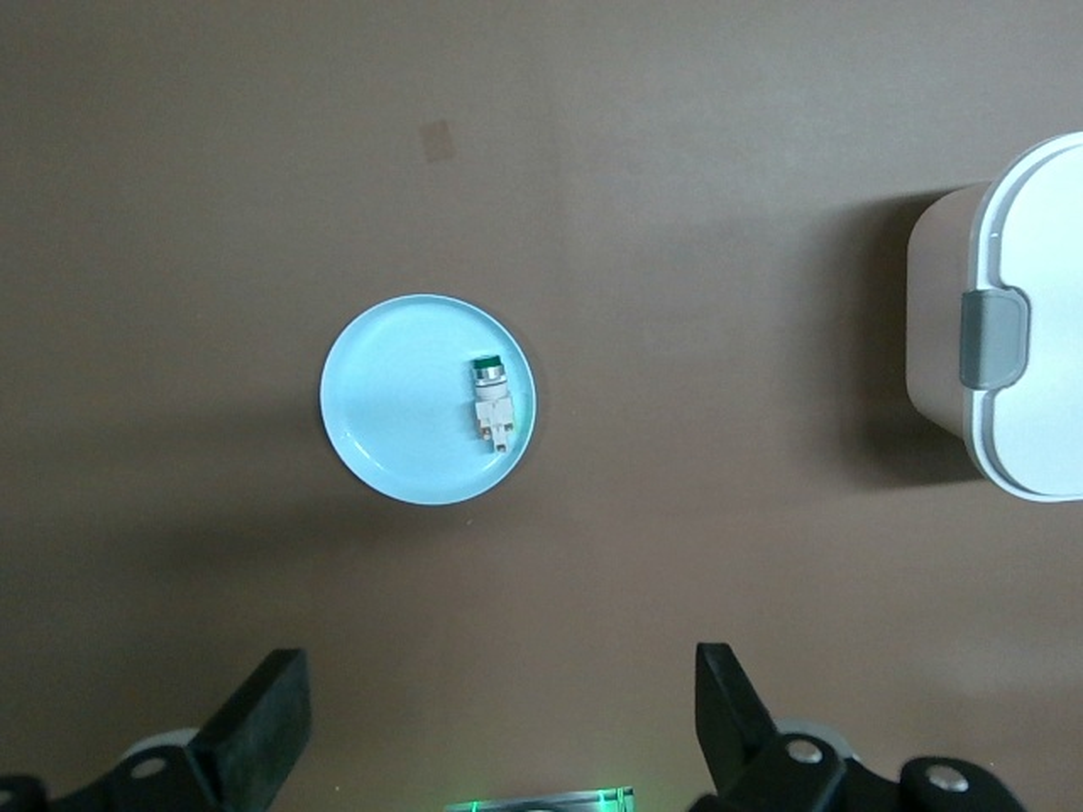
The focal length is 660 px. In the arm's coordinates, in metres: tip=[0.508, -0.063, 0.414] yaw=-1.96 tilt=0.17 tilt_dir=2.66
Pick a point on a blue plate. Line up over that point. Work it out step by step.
Blue plate: at (396, 388)
Where the gripper would land: (542, 360)
Offset right in the picture ≈ -0.128 m
Offset up in the picture ≈ -0.021 m
Picture right, in the arm's axes = (cos(yaw), sin(yaw)) = (cos(-1.96), sin(-1.96)) = (-0.379, -0.925)
Picture up, in the arm's axes = (-sin(yaw), cos(yaw)) = (0.925, -0.379)
Move = offset right * picture right + offset up * picture up = -0.128 * (-0.379, -0.925) + (-0.021) * (0.925, -0.379) = (0.029, 0.126) m
New position = tip + move = (0.508, -0.063) + (0.029, 0.126) = (0.537, 0.063) m
Distance to move = sqrt(0.029^2 + 0.126^2) = 0.129 m
Lined up to begin with (within 0.02 m)? 0.129 >= 0.02, so no
